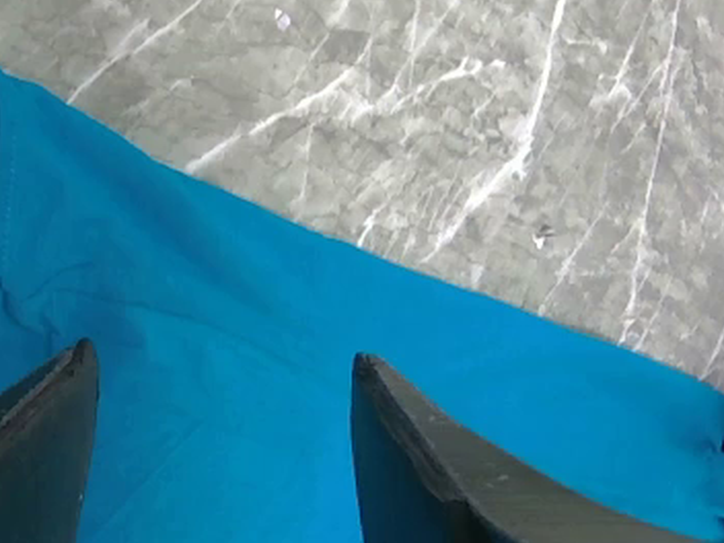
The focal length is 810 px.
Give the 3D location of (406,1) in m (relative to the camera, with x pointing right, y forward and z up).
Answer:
(0.017, 0.326, 0.108)

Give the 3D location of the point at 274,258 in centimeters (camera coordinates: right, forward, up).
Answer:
(-3.2, 28.8, 0.5)

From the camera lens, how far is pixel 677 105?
1.543 ft

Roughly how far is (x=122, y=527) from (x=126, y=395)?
0.047 meters

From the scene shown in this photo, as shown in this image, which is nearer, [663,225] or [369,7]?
[369,7]

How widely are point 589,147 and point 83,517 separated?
298 mm

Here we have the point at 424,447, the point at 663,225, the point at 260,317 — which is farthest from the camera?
the point at 663,225

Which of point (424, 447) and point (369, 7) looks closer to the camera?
point (424, 447)

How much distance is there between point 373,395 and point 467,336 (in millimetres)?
248

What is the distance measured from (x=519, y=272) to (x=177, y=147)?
0.628ft

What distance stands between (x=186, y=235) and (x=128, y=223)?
2.1cm

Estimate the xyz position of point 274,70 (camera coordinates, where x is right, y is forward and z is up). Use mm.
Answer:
(-32, 287, 72)

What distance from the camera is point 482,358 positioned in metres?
0.378

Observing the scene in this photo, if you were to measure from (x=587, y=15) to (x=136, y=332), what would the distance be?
277 millimetres

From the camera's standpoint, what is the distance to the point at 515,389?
397 millimetres

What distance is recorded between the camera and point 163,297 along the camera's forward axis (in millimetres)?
261

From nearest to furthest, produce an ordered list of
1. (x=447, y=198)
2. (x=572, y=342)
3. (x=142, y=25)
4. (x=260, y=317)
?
(x=142, y=25), (x=260, y=317), (x=447, y=198), (x=572, y=342)

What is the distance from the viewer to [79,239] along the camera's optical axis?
23.8 centimetres

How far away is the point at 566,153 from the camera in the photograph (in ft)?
1.338

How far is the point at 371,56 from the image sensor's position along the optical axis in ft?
1.040

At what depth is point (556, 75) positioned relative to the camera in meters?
0.396

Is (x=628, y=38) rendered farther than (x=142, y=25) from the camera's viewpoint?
Yes

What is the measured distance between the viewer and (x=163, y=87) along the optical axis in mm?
258
